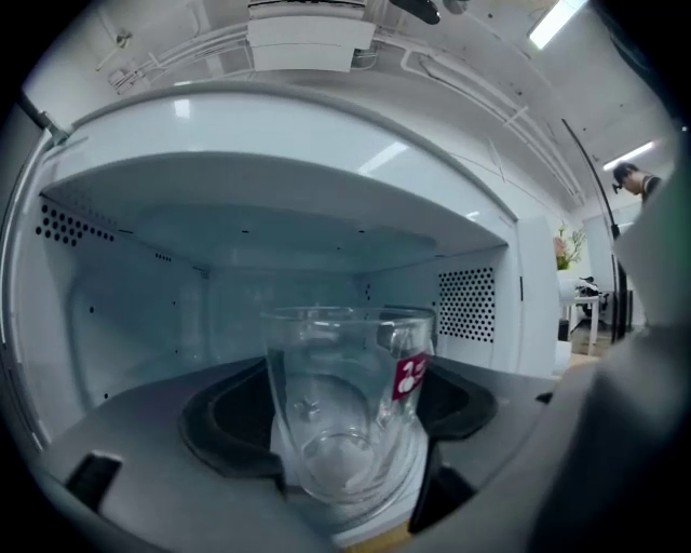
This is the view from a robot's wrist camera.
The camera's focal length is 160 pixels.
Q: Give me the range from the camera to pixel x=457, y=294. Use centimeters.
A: roughly 14.5 cm
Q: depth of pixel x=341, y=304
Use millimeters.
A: roughly 320 mm
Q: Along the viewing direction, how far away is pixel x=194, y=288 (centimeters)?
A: roughly 19.6 cm
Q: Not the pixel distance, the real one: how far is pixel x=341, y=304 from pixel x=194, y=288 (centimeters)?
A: roughly 25.7 cm
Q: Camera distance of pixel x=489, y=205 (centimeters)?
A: roughly 8.6 cm
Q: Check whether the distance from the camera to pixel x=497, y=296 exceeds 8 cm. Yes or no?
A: yes
